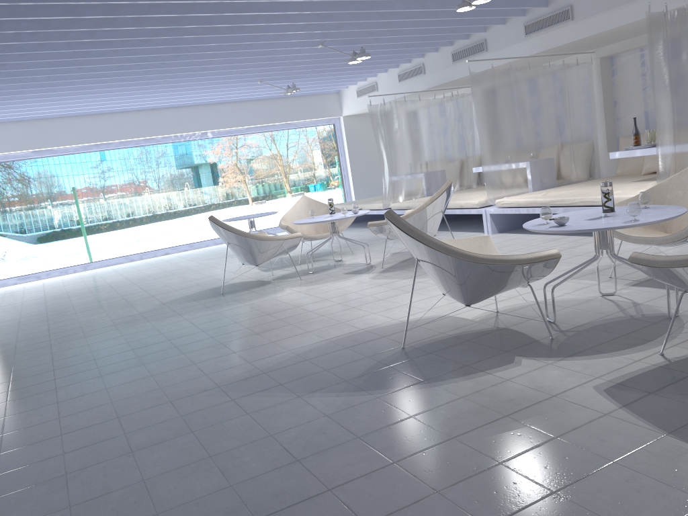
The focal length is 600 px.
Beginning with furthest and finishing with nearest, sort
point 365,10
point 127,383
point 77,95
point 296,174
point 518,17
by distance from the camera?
point 296,174, point 77,95, point 518,17, point 365,10, point 127,383

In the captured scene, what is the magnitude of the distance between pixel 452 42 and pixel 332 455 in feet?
24.2

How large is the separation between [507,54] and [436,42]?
1.15 metres

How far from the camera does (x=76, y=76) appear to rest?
6814 millimetres

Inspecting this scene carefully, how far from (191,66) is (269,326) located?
418cm

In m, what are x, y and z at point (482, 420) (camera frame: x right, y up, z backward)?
(0.52, -0.61, -2.24)

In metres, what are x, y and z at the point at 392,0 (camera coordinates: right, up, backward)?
(0.47, 2.53, -5.85)

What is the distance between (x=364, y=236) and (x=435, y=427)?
6484 mm

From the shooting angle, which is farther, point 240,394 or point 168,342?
point 168,342

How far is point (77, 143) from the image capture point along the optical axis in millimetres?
9427

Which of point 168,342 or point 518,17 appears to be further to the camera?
point 518,17

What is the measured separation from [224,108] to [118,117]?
179 cm

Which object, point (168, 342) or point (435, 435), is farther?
point (168, 342)

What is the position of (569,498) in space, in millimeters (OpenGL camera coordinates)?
(634, -678, -1676)

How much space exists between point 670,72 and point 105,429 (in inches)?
191

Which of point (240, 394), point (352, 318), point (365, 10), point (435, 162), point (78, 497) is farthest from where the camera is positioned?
point (435, 162)

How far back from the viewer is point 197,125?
10.3m

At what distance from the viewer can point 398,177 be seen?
8.93 meters

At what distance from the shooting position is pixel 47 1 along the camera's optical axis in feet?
13.7

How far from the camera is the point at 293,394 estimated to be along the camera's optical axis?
2.81m

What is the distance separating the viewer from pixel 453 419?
89.9 inches

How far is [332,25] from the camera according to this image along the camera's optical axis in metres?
6.34

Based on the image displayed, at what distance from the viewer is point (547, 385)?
2459mm
